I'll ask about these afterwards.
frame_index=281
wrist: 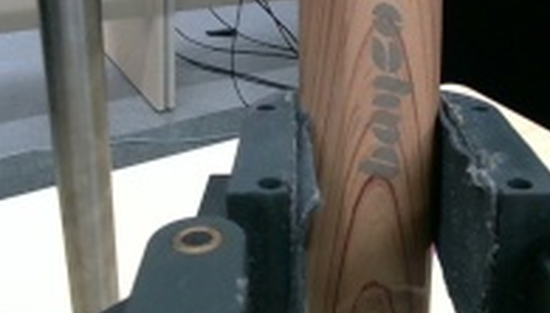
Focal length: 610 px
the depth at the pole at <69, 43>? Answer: about 18.0 cm
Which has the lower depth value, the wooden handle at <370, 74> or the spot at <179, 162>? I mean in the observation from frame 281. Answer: the wooden handle at <370, 74>
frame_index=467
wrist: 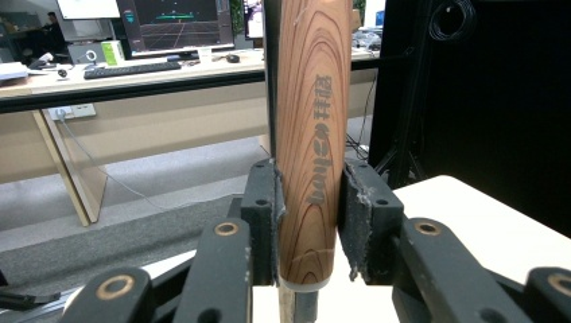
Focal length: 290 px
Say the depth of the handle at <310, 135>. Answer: about 9.5 cm
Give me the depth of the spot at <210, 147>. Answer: about 227.5 cm
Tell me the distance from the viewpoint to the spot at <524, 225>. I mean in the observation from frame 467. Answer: about 57.3 cm
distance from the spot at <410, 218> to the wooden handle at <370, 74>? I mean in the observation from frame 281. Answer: about 2.3 cm
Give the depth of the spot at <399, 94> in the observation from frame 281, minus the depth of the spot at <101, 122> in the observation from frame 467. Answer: -122.1 cm
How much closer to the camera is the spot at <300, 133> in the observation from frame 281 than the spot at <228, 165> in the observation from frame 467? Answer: 191.7 cm
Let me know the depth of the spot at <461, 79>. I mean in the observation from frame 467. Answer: about 127.4 cm
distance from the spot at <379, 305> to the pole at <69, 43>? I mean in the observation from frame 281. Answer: about 12.5 cm
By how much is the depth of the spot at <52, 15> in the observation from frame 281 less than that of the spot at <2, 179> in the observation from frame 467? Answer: 108.0 cm
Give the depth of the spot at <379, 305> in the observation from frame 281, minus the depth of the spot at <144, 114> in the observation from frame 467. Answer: -127.4 cm
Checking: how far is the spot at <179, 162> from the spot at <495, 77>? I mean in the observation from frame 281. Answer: about 111.3 cm
